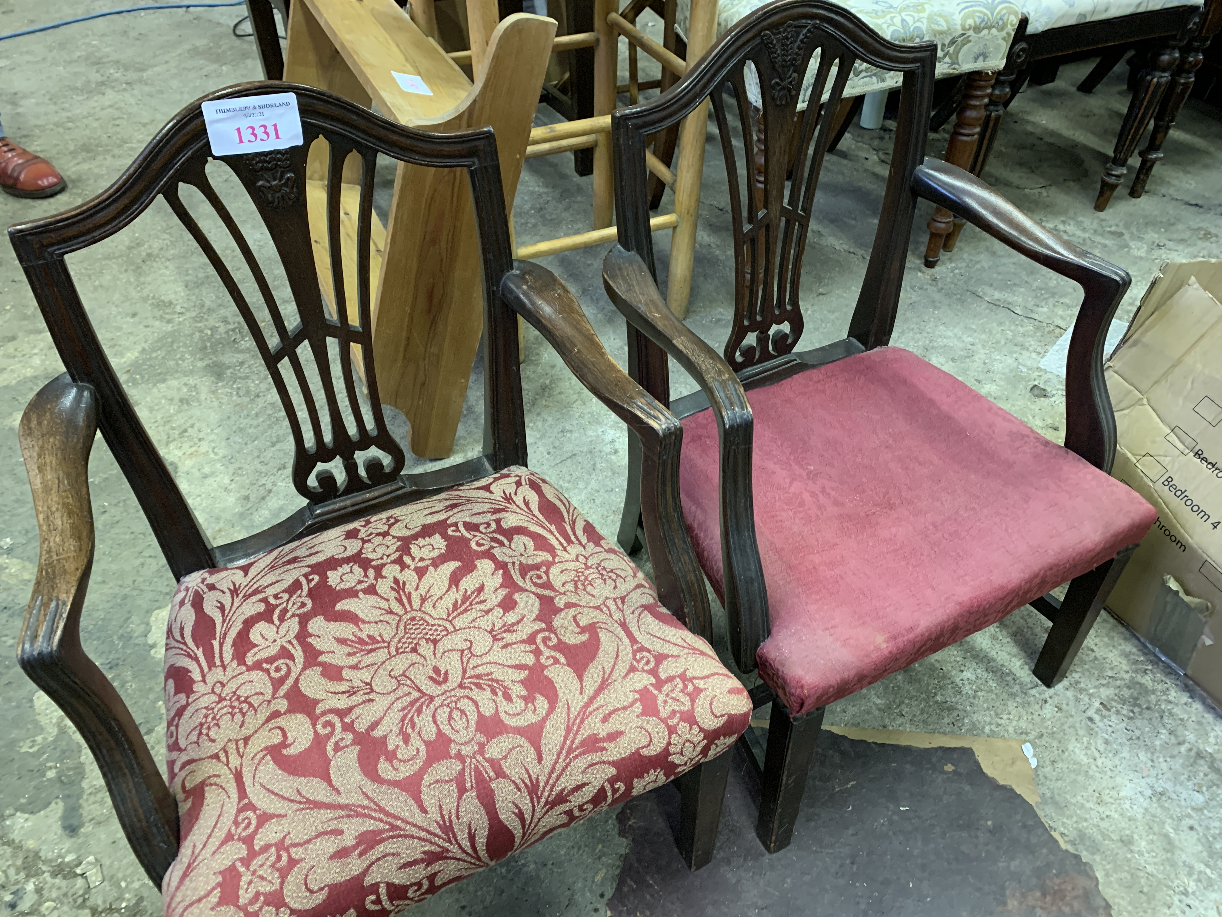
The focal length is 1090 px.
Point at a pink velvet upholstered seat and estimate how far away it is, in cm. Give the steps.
Location: (897, 516)
Edges: (692, 535), (1143, 502)
Size in pixels = sqrt((1143 - 692)**2 + (535 - 502)**2) = 452 px
Physical size ~ 48.6 cm
Depth = focal length * physical size / size in pixels = 1090 * 48.6 / 452 = 117.2 cm
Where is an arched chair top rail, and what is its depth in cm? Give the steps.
Location: (196, 139)
Edges: (9, 231), (489, 129)
Size in pixels = sqrt((489 - 9)**2 + (231 - 129)**2) = 491 px
Physical size ~ 43.6 cm
Depth = focal length * physical size / size in pixels = 1090 * 43.6 / 491 = 96.8 cm
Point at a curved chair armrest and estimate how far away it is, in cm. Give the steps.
Location: (61, 619)
Edges: (35, 395), (157, 883)
Size in pixels = sqrt((157 - 35)**2 + (883 - 395)**2) = 503 px
Physical size ~ 40.5 cm
Depth = focal length * physical size / size in pixels = 1090 * 40.5 / 503 = 87.8 cm
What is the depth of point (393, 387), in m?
1.68
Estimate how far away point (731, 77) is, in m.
1.16
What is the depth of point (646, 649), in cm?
101.8
